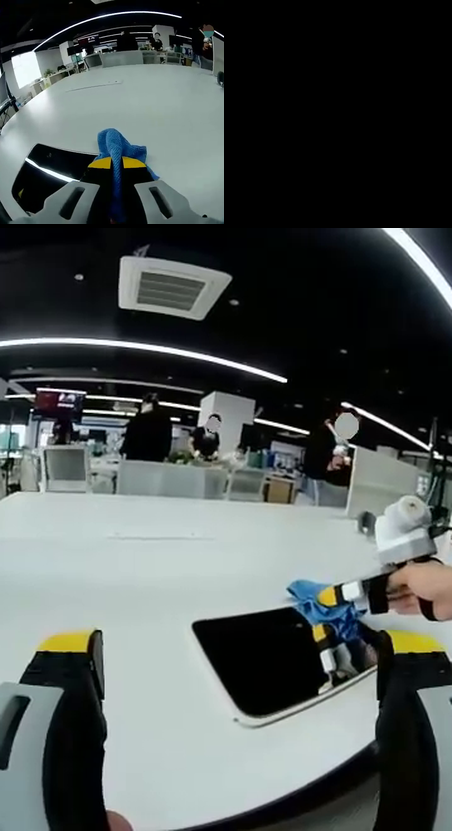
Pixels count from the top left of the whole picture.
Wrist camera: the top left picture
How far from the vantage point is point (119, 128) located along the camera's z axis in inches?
7.43

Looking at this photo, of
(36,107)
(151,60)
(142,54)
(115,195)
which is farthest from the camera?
(151,60)

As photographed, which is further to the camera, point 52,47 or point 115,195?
point 52,47

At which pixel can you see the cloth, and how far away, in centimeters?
[118, 147], 11.2 centimeters

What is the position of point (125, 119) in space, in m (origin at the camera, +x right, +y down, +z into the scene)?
(0.028, 0.015, 0.208)

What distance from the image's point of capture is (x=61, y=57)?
200.33 inches

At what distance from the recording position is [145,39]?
14.219ft

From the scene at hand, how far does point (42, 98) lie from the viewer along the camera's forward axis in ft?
1.69

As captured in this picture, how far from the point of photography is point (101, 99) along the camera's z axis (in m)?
0.31

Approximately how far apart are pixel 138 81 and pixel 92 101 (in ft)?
0.73

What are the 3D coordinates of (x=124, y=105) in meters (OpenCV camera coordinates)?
(0.032, -0.016, 0.254)

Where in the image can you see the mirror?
(52, 170)

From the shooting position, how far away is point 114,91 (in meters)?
0.35

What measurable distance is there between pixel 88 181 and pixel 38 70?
567.1cm

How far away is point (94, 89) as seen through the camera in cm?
40.9

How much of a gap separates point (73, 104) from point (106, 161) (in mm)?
275

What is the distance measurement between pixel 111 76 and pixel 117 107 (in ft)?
1.19

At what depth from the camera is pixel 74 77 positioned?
32.77 inches

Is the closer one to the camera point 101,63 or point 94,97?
point 94,97
